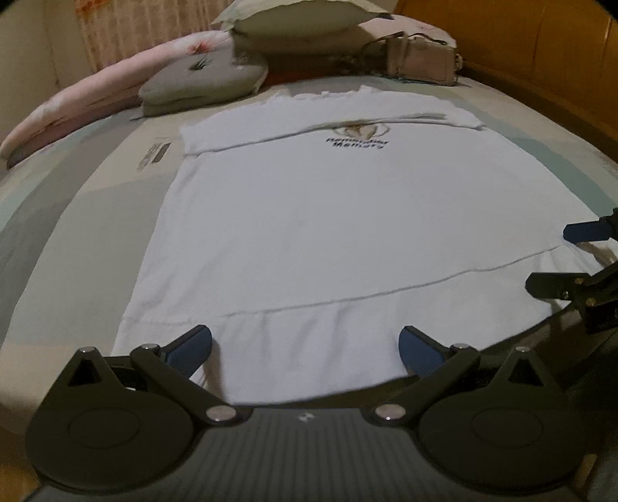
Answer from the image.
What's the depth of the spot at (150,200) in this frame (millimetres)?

270

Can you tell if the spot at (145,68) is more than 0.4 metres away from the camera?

yes

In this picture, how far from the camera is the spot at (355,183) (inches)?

10.1

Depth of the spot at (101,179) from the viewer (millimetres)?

336

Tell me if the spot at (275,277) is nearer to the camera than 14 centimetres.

no

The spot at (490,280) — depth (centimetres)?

16.9

